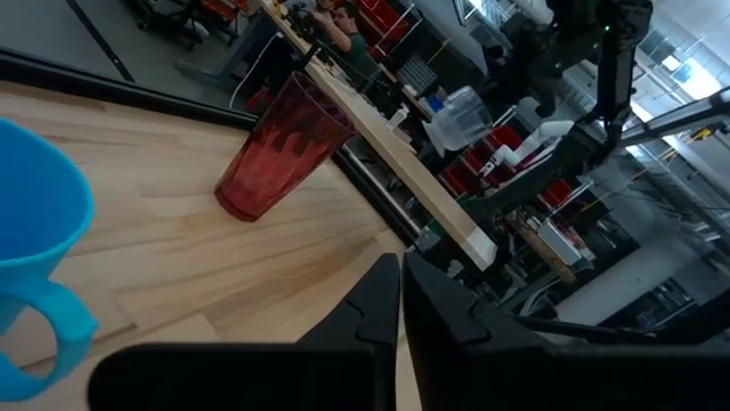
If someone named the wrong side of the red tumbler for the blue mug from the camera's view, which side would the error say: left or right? right
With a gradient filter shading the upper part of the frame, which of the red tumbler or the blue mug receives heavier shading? the red tumbler
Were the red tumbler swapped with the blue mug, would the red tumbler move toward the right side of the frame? no
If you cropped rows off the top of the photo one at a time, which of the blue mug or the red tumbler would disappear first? the red tumbler
